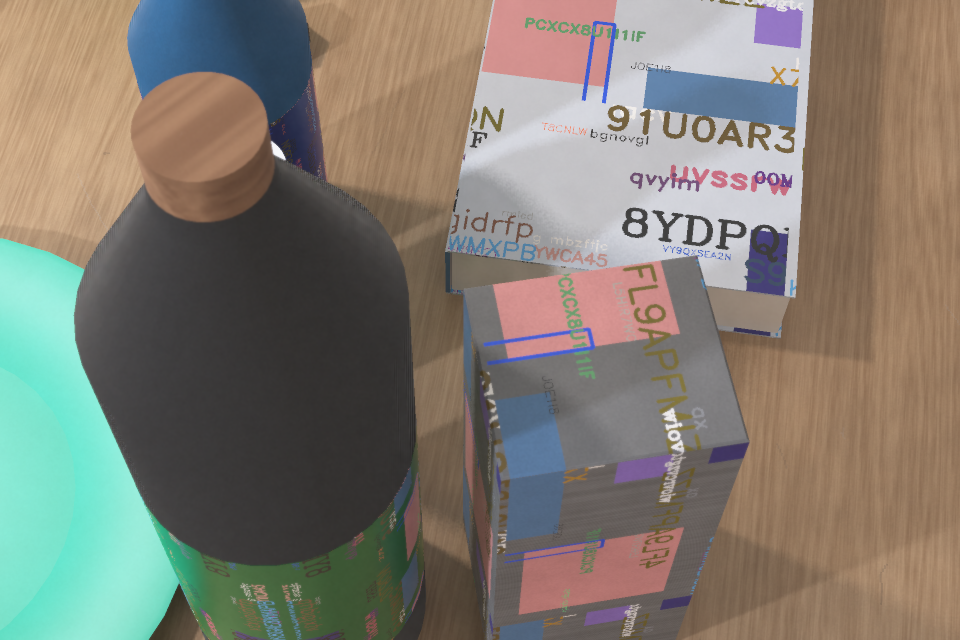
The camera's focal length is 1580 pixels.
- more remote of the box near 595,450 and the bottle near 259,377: The box
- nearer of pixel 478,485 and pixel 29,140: Pixel 478,485
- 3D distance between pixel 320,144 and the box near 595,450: 24 cm
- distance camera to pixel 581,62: 71 cm
